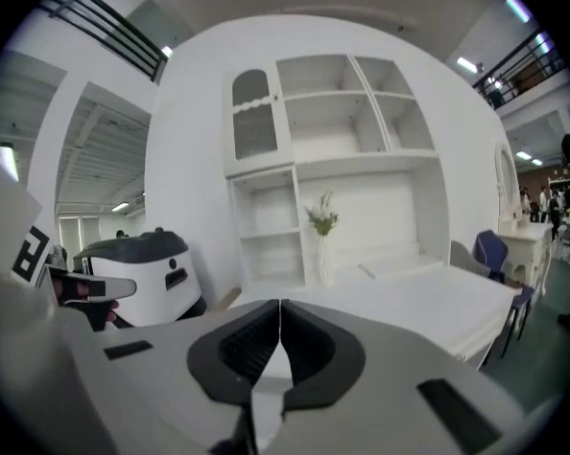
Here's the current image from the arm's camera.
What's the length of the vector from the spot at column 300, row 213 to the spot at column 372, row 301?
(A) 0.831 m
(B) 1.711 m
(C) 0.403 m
C

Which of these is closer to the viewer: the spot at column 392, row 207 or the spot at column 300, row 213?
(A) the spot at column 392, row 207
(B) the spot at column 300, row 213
B

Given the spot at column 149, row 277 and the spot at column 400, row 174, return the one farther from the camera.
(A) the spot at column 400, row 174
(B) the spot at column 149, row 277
A

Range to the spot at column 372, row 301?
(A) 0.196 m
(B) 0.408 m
B

